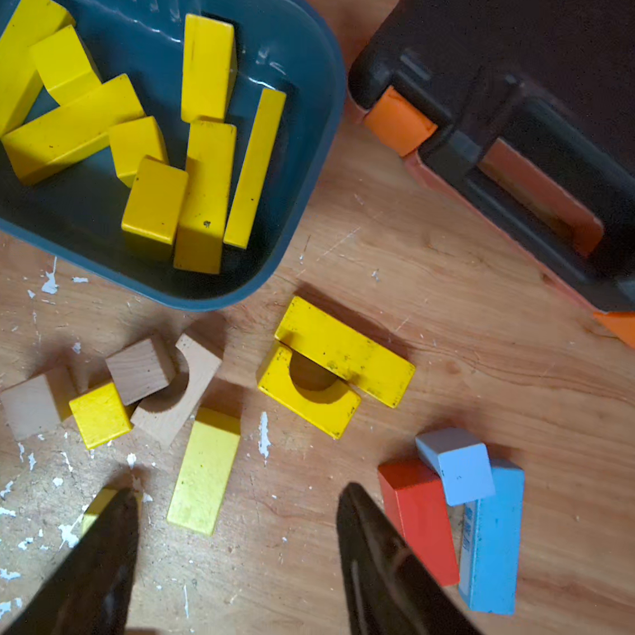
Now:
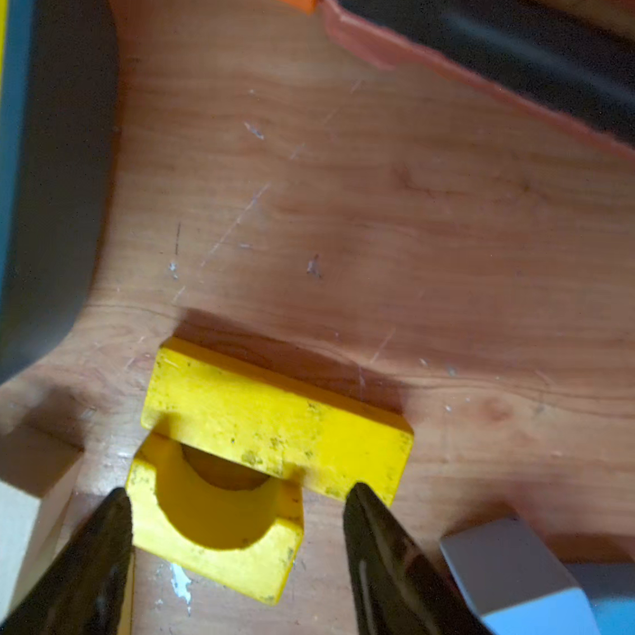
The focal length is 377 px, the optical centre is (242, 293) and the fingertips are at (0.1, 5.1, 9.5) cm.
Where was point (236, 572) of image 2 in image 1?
[322, 416]
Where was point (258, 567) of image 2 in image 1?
[334, 415]
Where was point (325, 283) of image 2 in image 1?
[380, 284]
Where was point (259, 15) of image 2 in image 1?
[372, 146]
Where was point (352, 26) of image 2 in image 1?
[423, 170]
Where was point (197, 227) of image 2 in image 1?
[319, 239]
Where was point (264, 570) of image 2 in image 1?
[336, 417]
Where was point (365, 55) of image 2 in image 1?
[421, 181]
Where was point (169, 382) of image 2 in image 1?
[296, 315]
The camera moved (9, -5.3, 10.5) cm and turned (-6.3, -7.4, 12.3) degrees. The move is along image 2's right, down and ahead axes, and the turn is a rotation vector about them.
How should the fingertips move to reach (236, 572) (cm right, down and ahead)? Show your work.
Match in image 1: (322, 416)
Lens distortion: small
With the camera's turn undone = (322, 416) rotated by (6.3, 7.4, -12.3) degrees = (392, 351)
Disparity in y = 351 - 572 = -221 px
Pixels from centre = 351 - 293 = 58 px
Depth = (focal length * move down - pixels from centre * move ahead) / disparity = (377 * (-5.3) - 58 * 10.5) / (-221) = (-1998.1 - 609) / (-221) = -2607.1 / (-221) = 11.8 cm
Right of the camera: about -0.2 cm
Down from the camera: about 8.2 cm
Offset = (right, down, depth) - fingertips = (-0.2, 8.2, 11.8) - (0.1, 5.1, 9.5) = (-0.3, 3.1, 2.3) cm
Is that point where the fingertips would close? no
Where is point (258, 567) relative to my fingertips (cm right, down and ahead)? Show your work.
Match in image 1: (334, 415)
Lens distortion: small
With the camera's turn undone = (334, 415) rotated by (6.3, 7.4, -12.3) degrees = (404, 347)
Disparity in y = 347 - 567 = -220 px
Pixels from centre = 347 - 293 = 54 px
Depth = (focal length * move down - pixels from centre * move ahead) / disparity = (377 * (-5.3) - 54 * 10.5) / (-220) = (-1998.1 - 567) / (-220) = -2565.1 / (-220) = 11.7 cm
Right of the camera: about 0.5 cm
Down from the camera: about 8.0 cm
Offset = (right, down, depth) - fingertips = (0.5, 8.0, 11.7) - (0.1, 5.1, 9.5) = (0.4, 2.9, 2.2) cm
Is that point where the fingertips would close? no
